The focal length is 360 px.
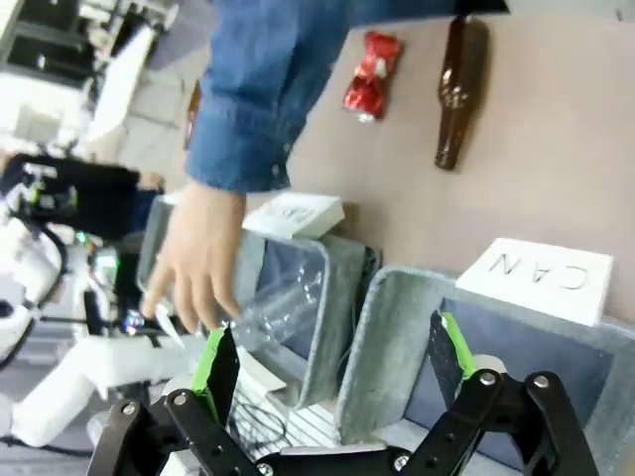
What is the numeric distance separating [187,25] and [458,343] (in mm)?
4094

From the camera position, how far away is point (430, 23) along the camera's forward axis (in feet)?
1.45

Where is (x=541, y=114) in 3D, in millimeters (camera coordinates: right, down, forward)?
(252, -148, 335)

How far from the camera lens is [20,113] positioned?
3397 mm

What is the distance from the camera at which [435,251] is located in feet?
1.39

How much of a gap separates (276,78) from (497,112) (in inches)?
10.50

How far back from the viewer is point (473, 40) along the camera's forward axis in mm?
355

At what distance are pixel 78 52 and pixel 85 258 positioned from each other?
3843mm

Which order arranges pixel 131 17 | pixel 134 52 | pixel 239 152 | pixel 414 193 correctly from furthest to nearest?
pixel 131 17 > pixel 134 52 > pixel 414 193 > pixel 239 152

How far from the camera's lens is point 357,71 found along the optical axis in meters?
0.48

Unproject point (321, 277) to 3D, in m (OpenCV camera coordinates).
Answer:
(0.007, 0.046, 0.529)

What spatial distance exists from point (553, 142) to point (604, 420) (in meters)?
0.30

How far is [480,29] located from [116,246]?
5.944 ft

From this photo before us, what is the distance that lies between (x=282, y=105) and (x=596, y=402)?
0.41 meters

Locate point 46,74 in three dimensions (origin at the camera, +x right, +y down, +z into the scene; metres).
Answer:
(-3.565, -2.248, 3.406)

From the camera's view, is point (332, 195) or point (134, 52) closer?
point (332, 195)

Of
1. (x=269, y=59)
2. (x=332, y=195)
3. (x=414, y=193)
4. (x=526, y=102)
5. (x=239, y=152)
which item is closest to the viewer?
(x=269, y=59)

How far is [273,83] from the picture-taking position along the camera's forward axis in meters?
0.28

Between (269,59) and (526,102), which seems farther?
(526,102)

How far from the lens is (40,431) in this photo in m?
0.57

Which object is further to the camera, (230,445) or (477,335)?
(477,335)

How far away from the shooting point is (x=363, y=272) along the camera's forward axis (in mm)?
467

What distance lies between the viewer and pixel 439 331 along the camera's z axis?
133 millimetres
